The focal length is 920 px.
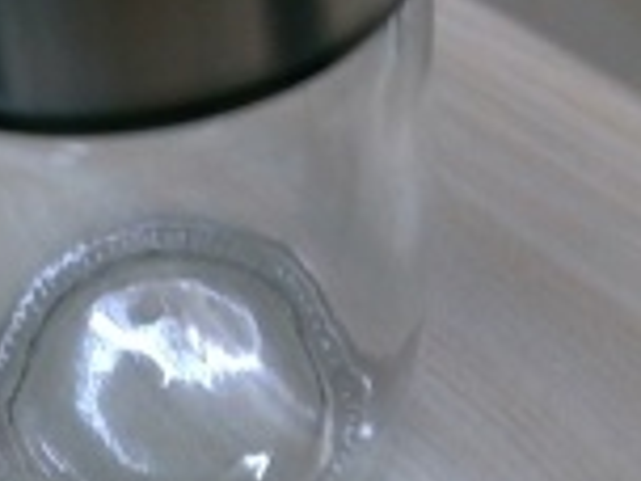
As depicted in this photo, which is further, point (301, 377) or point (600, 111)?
point (600, 111)

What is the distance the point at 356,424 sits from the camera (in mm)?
136

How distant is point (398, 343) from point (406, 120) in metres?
0.05

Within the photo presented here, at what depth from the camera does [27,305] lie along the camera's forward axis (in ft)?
0.47

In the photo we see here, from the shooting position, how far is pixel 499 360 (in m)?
0.14

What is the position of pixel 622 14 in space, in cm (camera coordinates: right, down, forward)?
(5.9, -4.4, 19.7)

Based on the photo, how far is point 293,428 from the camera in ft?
0.44

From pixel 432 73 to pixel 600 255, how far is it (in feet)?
0.16

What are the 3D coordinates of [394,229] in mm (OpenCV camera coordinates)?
(12, -1, 159)

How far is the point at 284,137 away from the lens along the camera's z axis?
17.1cm

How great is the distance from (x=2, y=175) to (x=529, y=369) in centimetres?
9.6

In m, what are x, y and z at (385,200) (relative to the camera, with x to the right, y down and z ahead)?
(0.011, -0.007, 0.163)

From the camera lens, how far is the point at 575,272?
15.6cm

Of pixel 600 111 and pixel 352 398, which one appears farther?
pixel 600 111

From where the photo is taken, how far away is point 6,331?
14.1cm

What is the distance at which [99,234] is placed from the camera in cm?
15.4

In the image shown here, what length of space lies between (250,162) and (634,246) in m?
0.07

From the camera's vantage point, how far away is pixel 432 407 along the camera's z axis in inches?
5.46

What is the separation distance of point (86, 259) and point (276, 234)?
3.2 centimetres

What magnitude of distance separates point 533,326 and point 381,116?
5.0 cm
